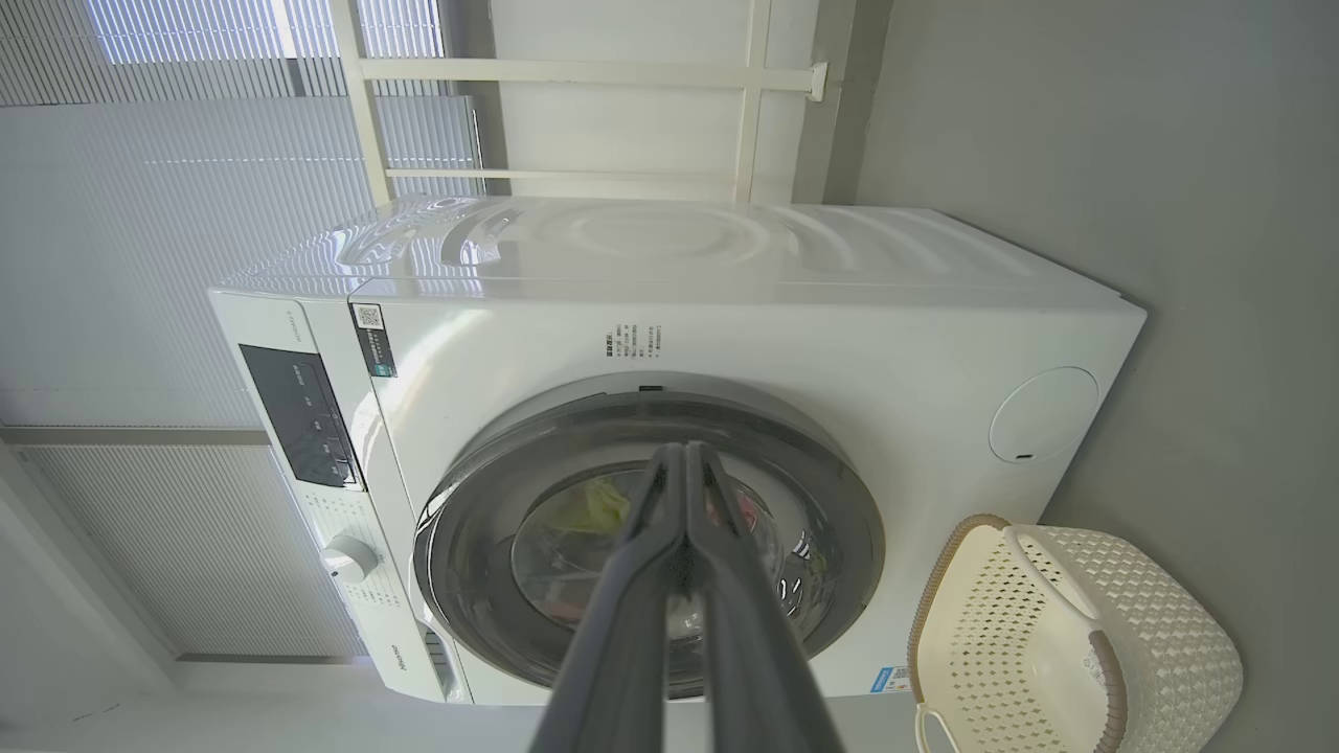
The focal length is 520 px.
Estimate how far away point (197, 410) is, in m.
1.314
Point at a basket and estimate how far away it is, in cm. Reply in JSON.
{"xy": [1075, 660], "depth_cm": 52.4}
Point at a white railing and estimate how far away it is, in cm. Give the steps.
Pixel: (750, 76)
Edge pixels: (350, 102), (759, 102)
Span in pixels = 759 − 350 = 409 px
Actual span ≈ 73.3 cm
Distance from the camera = focal length × actual span / span in pixels = 520 × 73.3 / 409 = 93.2 cm
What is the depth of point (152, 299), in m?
1.164
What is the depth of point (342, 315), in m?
0.386
